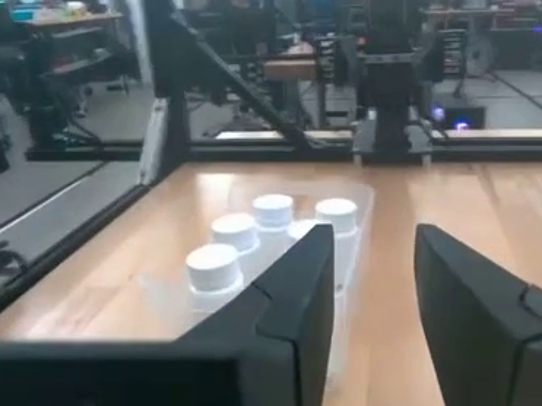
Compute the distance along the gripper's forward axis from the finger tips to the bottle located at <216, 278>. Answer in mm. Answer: 156 millimetres
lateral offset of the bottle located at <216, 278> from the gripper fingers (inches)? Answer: Left by 3.2 inches
